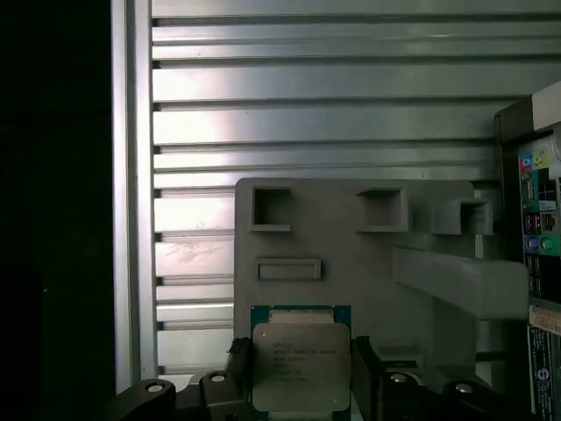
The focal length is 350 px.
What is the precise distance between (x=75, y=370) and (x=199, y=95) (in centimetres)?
117.9

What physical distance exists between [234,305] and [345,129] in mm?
188

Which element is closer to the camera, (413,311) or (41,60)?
(413,311)

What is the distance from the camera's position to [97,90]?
1.15m

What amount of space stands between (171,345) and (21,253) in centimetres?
111.5

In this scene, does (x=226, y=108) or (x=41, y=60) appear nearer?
(x=226, y=108)

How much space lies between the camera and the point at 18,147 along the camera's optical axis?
1137 mm

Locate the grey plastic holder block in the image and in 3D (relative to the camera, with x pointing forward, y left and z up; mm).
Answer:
[351,246], at (309, -64, -27)

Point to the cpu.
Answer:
(301, 366)

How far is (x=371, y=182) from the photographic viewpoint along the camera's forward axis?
312 mm

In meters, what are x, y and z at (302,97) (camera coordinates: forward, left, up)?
(0.318, -0.022, 0.108)

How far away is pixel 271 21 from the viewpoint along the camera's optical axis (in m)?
0.32

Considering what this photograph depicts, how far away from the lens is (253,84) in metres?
0.32

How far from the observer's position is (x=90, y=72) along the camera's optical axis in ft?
3.77

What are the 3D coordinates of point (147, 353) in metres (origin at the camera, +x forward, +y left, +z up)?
(0.309, 0.118, -0.123)

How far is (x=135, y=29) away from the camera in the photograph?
12.50 inches

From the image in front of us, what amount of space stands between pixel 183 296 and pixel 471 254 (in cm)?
26.2

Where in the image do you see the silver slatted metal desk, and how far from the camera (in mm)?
(306, 88), 319 mm

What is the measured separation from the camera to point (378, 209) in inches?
12.21

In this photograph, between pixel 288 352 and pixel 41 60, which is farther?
pixel 41 60
